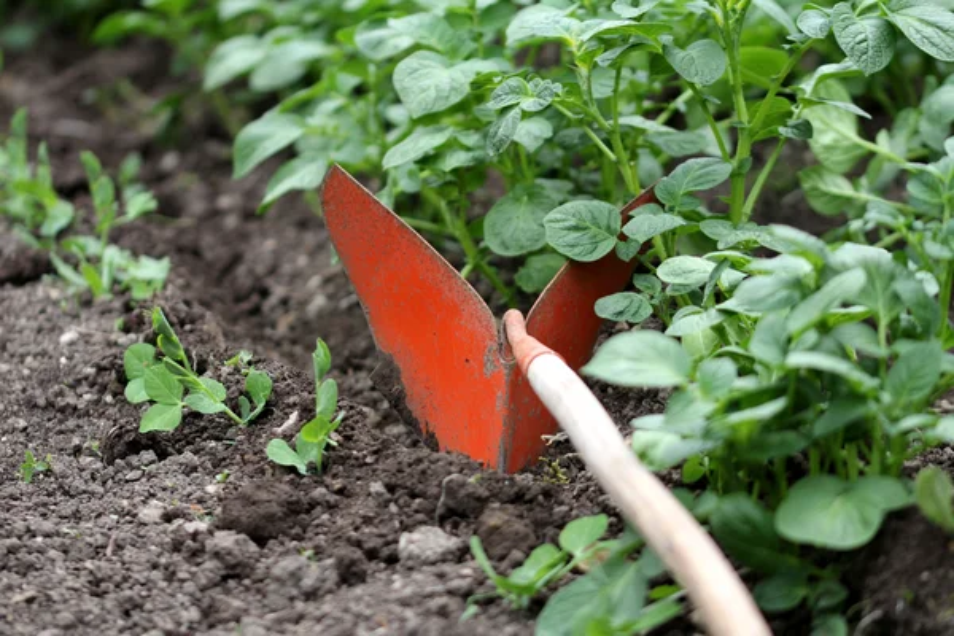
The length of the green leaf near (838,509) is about 0.066 m.
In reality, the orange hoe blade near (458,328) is 0.202 m wide.
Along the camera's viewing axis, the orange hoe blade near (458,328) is 1.092 m out.
